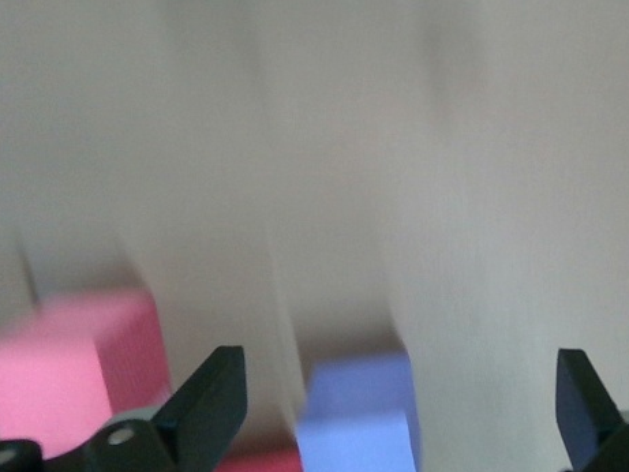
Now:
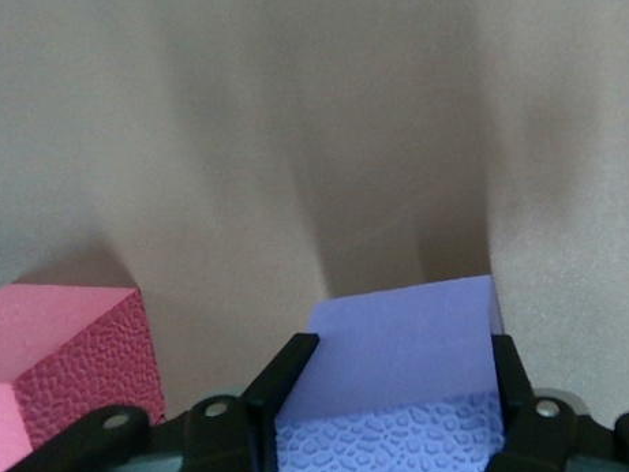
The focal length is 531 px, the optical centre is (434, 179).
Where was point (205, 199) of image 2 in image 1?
[199, 232]
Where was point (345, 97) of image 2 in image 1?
[288, 163]
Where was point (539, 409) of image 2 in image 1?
on the gripper
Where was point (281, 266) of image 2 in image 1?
[251, 272]
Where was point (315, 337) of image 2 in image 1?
moved
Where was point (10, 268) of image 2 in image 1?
[57, 291]
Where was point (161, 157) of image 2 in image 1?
[170, 207]
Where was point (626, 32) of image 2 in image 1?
[447, 118]
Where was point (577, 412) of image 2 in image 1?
on the gripper
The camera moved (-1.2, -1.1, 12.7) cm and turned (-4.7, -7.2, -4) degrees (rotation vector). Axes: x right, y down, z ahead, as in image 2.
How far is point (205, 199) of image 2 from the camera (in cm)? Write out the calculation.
Match in image 1: (199, 232)
Lens distortion: small
With the camera's turn undone = (199, 232) rotated by (4.7, 7.2, 4) degrees = (274, 173)
Shift in x = 274 − 205 = 69 px
Pixels from centre = 274 − 434 = -160 px
Depth = (focal length × move right − pixels from centre × move ahead) / shift = (531 × (-1.2) − (-160) × 12.7) / 69 = (-637.2 − (-2032)) / 69 = 1394.8 / 69 = 20.2 cm
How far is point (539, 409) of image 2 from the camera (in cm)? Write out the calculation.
Match in image 1: it moves with the camera, so can't triangulate
Depth ≈ 11.4 cm
